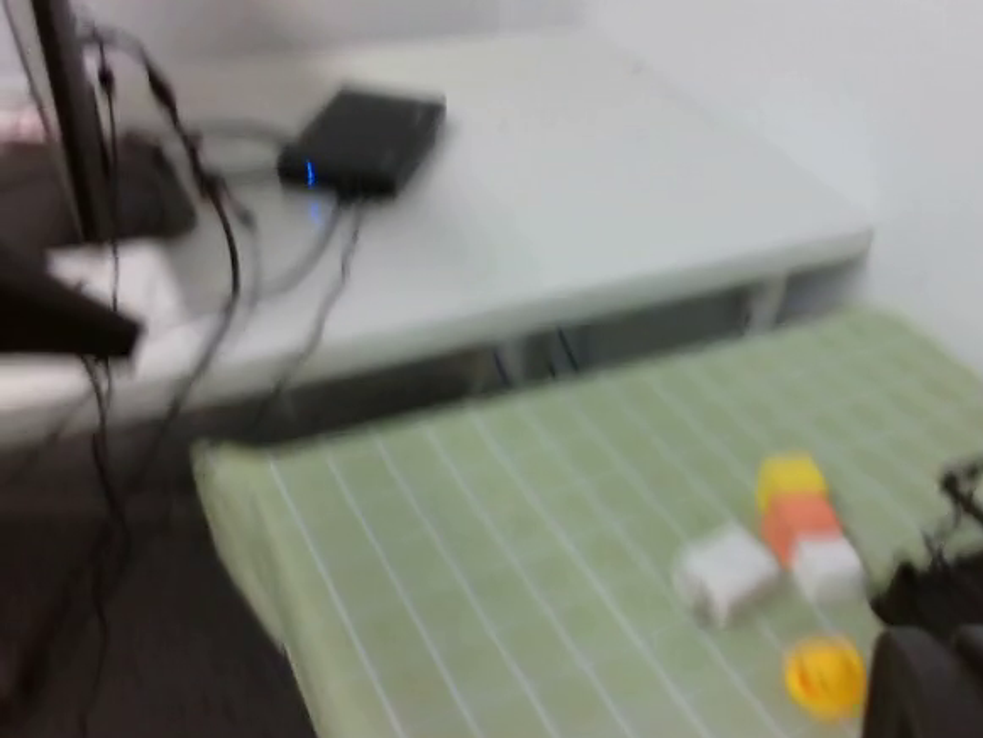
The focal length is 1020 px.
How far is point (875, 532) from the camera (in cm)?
70.2
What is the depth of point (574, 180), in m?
1.028
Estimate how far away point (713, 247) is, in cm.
94.0
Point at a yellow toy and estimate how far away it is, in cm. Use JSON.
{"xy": [824, 669], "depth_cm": 58.6}
